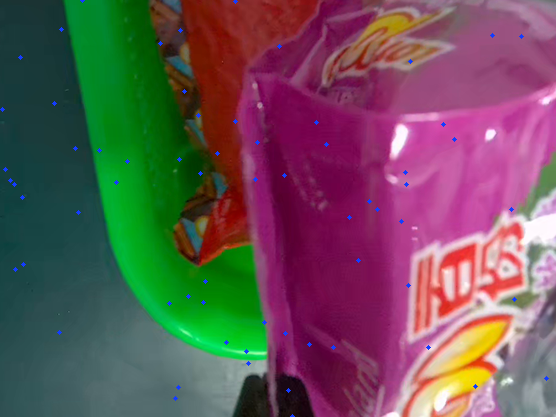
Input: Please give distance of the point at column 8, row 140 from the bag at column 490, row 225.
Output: 24.3 centimeters
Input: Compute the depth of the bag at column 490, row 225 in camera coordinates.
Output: 7.9 centimeters
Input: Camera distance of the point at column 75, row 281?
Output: 24.8 centimeters
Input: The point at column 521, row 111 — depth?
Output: 7.1 centimeters
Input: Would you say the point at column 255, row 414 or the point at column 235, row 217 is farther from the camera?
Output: The point at column 235, row 217
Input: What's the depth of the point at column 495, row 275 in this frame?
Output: 8.5 centimeters
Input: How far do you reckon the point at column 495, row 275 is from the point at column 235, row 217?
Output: 12.6 centimeters
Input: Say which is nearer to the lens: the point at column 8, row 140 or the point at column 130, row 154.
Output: The point at column 130, row 154
